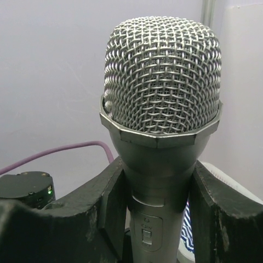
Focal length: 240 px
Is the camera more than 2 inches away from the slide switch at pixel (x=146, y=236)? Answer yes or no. yes
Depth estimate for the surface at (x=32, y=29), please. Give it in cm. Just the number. 60.3
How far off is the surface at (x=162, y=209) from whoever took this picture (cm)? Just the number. 11.6
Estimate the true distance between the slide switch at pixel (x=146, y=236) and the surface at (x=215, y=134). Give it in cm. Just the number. 77.2
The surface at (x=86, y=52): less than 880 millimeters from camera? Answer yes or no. yes
